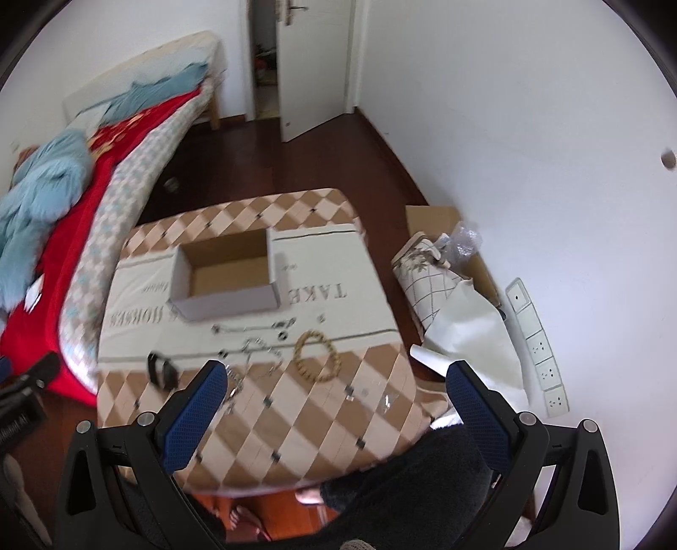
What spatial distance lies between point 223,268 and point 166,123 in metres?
1.060

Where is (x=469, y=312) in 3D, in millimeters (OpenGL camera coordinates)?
(407, -76, -723)

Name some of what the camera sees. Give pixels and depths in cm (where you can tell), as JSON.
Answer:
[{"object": "table", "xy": [296, 427], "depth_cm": 33.1}, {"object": "black band", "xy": [161, 370]}, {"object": "bead bracelet", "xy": [316, 356]}, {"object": "box", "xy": [224, 275], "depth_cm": 45.8}, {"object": "tangled silver chain", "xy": [261, 346]}]

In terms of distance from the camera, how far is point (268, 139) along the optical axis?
1631 mm

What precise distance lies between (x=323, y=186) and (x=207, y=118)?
141.7 centimetres

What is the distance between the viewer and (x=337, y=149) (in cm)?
157.4

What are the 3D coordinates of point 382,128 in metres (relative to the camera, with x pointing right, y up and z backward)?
(0.314, 1.099, -1.545)

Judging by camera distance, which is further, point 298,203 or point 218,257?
point 298,203

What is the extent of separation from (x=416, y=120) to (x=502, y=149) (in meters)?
0.638

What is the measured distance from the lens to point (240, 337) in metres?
0.399

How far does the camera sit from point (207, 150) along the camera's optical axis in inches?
61.55

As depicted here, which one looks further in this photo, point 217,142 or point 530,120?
point 217,142

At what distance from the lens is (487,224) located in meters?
0.789

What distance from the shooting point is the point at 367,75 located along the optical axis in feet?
5.009

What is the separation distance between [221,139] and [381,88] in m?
1.251

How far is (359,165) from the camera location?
57.77 inches

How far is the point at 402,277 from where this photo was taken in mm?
824

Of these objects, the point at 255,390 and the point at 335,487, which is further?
the point at 335,487
